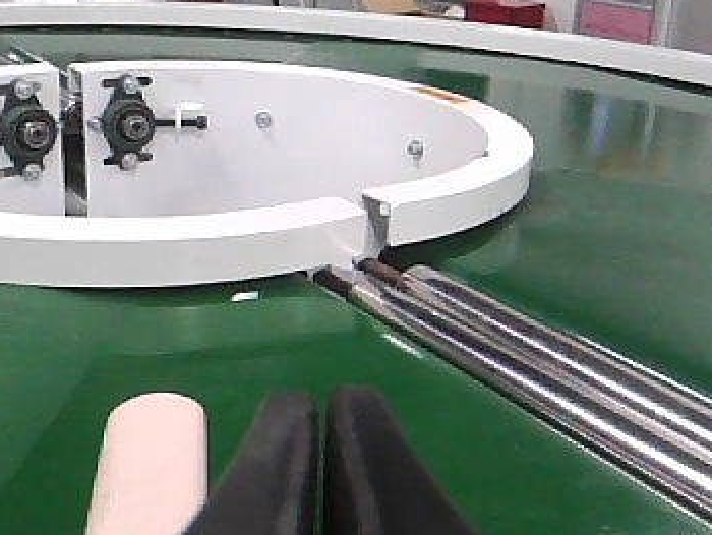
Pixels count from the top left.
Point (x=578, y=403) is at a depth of 0.537 m.
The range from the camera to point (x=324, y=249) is 0.667 m.
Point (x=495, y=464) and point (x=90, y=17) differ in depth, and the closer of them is point (x=495, y=464).
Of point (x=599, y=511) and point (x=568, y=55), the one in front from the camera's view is point (x=599, y=511).
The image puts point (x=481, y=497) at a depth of 0.454 m.
